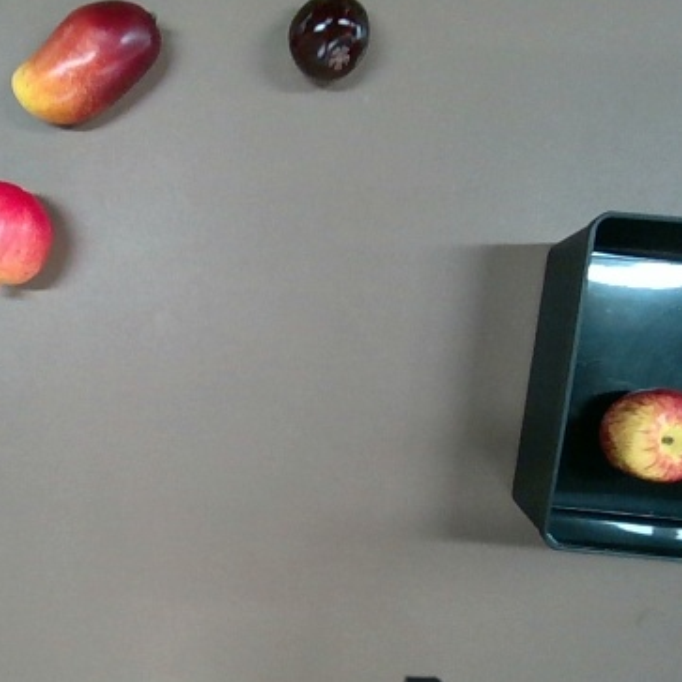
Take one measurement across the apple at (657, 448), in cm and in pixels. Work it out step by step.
Actual size ≈ 7.1 cm
Edge pixels: (657, 389), (657, 481)
Apparent size = 481 - 389 = 92 px
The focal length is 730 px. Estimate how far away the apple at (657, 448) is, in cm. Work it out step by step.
Depth = focal length · actual size / apparent size = 730 · 7.1 / 92 = 56.3 cm
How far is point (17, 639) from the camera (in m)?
0.675
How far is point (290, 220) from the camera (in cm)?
60.4
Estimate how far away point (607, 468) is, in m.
0.621
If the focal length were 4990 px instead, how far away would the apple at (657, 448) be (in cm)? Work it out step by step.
Depth = focal length · actual size / apparent size = 4990 · 7.1 / 92 = 385.1 cm
